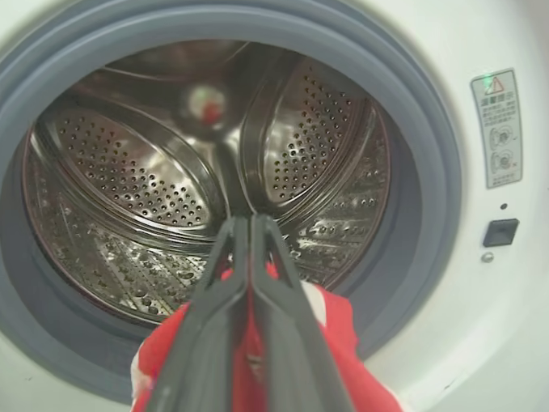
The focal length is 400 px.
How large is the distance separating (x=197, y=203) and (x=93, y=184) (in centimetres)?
17.6

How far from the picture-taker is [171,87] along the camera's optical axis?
58.4cm

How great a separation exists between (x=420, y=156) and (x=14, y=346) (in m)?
0.322

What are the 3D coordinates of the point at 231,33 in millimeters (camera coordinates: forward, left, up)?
(203, 22, 89)

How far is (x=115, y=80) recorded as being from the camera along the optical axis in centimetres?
56.8

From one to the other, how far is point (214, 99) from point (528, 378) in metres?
0.522

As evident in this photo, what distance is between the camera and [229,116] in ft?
2.064

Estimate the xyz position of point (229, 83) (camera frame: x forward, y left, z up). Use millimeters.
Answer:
(603, 70, 187)

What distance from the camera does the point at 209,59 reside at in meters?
0.573

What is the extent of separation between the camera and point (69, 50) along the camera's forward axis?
0.195m

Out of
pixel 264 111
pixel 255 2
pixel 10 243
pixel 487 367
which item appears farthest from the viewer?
pixel 264 111

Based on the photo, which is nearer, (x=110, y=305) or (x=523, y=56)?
(x=523, y=56)

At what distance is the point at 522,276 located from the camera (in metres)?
0.319

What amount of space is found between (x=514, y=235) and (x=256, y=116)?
1.410 feet

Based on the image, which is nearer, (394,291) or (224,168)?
(394,291)

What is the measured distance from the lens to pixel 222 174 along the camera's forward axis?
2.217ft

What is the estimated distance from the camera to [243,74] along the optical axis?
23.64 inches
